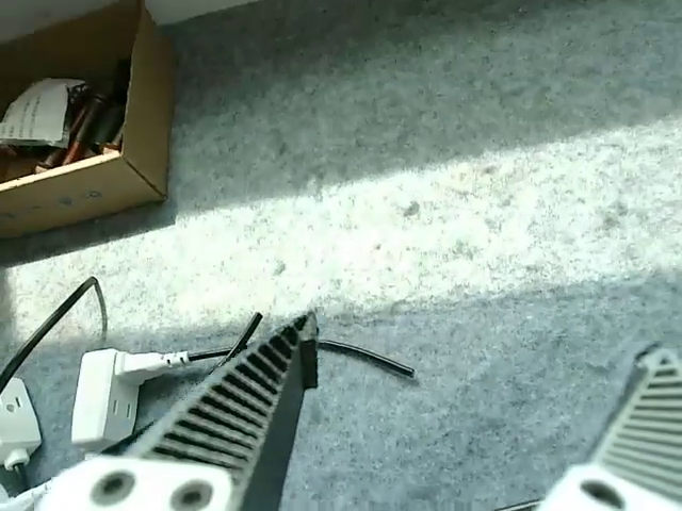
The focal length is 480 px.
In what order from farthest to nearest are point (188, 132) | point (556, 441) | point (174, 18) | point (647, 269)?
point (174, 18) → point (188, 132) → point (647, 269) → point (556, 441)

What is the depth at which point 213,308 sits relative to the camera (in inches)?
11.38

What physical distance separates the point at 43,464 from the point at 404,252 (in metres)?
0.239

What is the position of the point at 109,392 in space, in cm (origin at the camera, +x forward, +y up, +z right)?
(25.4, -7.1, -12.2)

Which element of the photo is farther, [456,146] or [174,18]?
[174,18]

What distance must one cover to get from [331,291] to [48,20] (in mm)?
353

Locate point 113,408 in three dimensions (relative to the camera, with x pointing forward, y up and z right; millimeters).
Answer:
(255, -80, -120)

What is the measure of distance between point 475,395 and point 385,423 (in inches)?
1.80

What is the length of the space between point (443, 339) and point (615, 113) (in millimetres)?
165

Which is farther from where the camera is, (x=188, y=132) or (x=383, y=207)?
(x=188, y=132)

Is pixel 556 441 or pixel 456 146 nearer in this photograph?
pixel 556 441

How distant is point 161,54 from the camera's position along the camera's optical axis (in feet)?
1.227

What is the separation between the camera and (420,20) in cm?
34.7

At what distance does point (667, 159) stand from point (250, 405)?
0.864 feet

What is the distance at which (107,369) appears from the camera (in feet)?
0.849

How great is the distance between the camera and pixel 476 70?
31.5cm

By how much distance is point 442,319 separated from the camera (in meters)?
0.250

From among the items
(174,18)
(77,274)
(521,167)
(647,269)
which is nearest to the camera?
(647,269)

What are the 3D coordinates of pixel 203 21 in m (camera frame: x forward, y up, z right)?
(0.411, 0.200, -0.117)

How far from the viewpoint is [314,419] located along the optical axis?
9.64 inches

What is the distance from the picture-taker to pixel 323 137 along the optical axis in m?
0.323

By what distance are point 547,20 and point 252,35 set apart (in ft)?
0.720

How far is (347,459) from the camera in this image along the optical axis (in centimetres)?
23.3
